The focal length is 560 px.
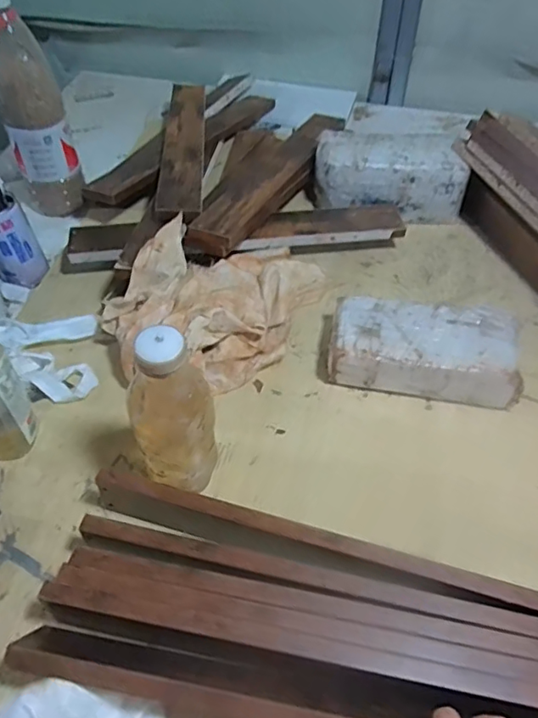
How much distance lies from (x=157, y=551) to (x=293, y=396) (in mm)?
253

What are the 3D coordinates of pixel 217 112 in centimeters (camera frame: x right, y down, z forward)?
(-9.5, -45.6, 103.9)

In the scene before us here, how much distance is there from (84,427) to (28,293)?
269 millimetres

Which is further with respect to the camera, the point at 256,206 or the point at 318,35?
the point at 318,35

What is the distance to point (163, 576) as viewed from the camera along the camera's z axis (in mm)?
468

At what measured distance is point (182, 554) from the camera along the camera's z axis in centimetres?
48.1

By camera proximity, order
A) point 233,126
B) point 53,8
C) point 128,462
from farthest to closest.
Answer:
point 53,8 → point 233,126 → point 128,462

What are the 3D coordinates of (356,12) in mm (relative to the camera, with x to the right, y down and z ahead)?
(166, -656, 1063)

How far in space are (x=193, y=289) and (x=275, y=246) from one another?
0.146 meters

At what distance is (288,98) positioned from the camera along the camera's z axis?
113.1 centimetres

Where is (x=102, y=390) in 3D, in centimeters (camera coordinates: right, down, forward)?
(-19.9, 3.8, 67.0)

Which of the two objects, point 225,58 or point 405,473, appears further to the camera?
point 225,58

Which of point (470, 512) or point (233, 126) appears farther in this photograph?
point (233, 126)

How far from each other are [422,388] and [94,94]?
0.945 metres

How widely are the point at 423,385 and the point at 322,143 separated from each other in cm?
41.9

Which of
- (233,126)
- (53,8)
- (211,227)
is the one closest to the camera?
(211,227)

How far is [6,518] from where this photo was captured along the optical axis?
1.868 feet

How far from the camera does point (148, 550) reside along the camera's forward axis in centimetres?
49.1

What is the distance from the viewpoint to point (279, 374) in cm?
68.9

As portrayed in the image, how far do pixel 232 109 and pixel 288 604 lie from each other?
90.8cm

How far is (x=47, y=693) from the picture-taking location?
15.91 inches

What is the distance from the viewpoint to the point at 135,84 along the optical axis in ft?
3.869

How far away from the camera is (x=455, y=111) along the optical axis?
1.154 metres
